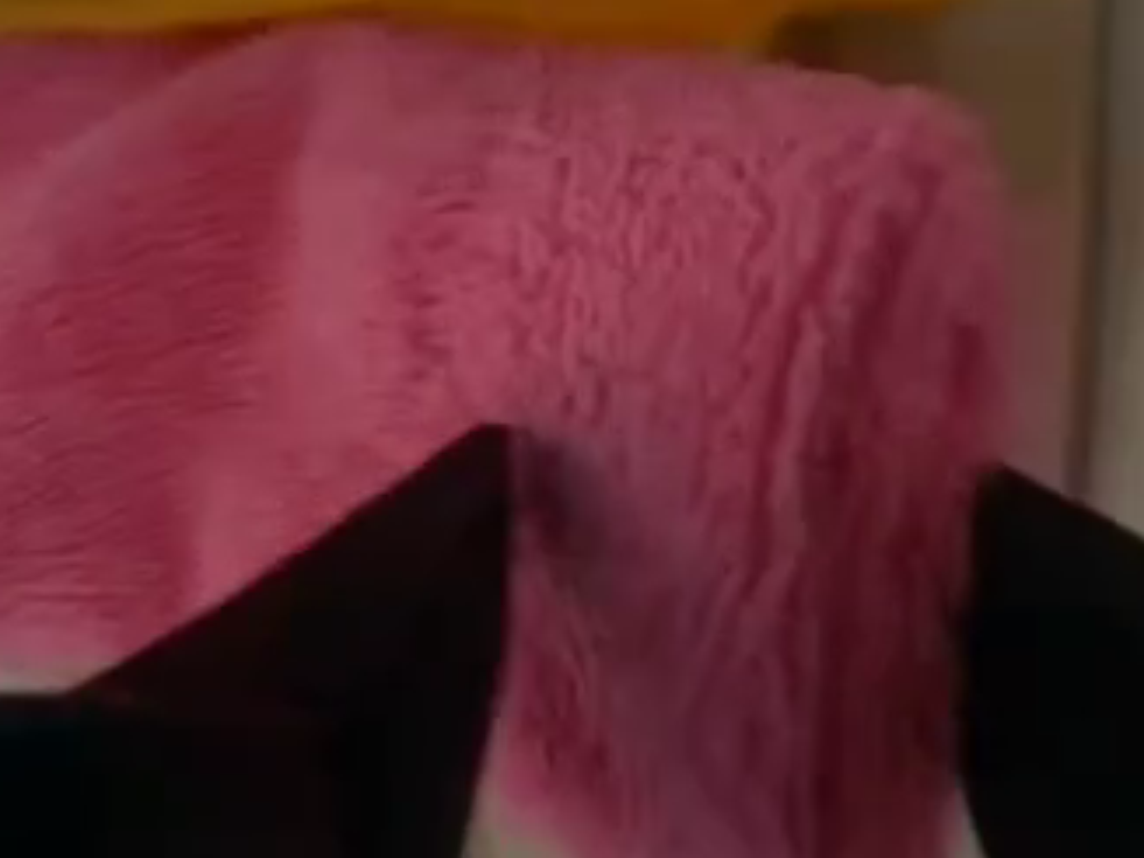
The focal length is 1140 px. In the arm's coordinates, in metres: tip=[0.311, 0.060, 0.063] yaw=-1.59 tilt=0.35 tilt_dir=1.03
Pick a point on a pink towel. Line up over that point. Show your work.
Pink towel: pixel (718, 355)
Spot straight below the gripper: (725, 491)
Gap right in the image ≈ 0.004 m
Gap up in the image ≈ 0.017 m
Image right, in the arm's axes = (cos(yaw), sin(yaw)) = (cos(-1.59), sin(-1.59)) = (-0.019, -1.000)
Image up, in the arm's axes = (-sin(yaw), cos(yaw)) = (1.000, -0.019)
Move = gap right · image right + gap up · image up = 0.004 · (-0.019, -1.000) + 0.017 · (1.000, -0.019) = (0.017, -0.004) m
Goal = tip + move = (0.311, 0.060) + (0.017, -0.004) = (0.328, 0.056) m
Length of the move = √(0.017² + (-0.004)²) = 0.017 m
Lined up to begin with (within 0.02 m)? 0.017 < 0.02, so yes
